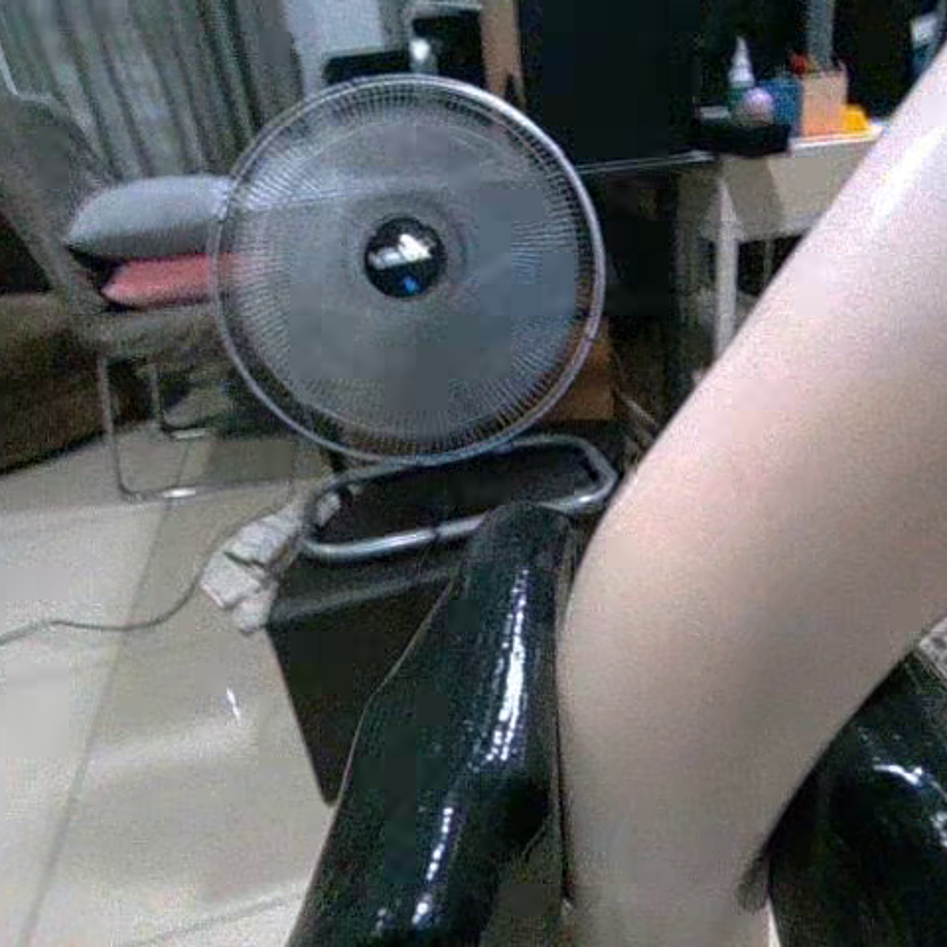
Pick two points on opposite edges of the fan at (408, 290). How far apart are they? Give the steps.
Real span ≈ 43.0 cm
Edge pixels: (397, 75), (418, 463)
Span in pixels = √((418 - 397)² + (463 - 75)²) = 389 px
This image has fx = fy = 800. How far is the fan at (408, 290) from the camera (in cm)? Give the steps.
Distance = focal length · real span / span in pixels = 800 · 43.0 / 389 = 88.4 cm
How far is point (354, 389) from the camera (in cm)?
89.9
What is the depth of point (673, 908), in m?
0.067
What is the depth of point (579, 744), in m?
0.064
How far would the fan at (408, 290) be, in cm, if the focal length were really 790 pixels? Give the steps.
Distance = focal length · real span / span in pixels = 790 · 43.0 / 389 = 87.3 cm
